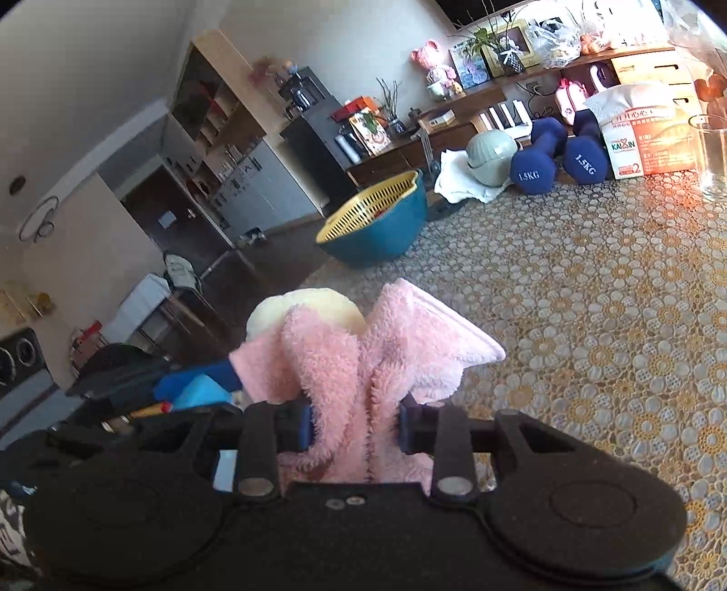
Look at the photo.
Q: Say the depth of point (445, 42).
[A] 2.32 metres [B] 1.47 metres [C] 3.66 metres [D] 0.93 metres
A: [B] 1.47 metres
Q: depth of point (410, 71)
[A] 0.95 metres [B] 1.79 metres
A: [B] 1.79 metres
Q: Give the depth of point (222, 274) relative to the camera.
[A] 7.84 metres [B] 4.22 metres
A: [B] 4.22 metres
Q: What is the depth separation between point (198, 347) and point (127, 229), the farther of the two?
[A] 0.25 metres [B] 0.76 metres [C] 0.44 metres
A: [B] 0.76 metres
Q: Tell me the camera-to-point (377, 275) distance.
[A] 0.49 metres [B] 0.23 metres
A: [A] 0.49 metres
